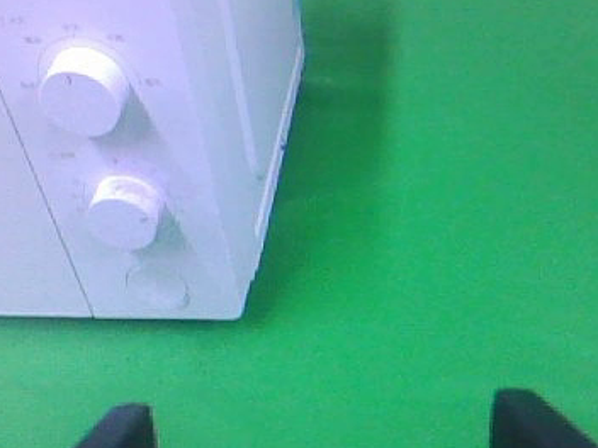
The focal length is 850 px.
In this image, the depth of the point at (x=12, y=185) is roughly 44.1 centimeters.
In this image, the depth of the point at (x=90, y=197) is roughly 43.7 centimeters.
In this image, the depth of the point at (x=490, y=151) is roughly 61.4 centimeters.
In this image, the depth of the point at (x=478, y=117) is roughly 64.3 centimeters.
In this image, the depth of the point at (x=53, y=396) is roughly 49.5 centimeters.
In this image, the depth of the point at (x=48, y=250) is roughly 47.2 centimeters.
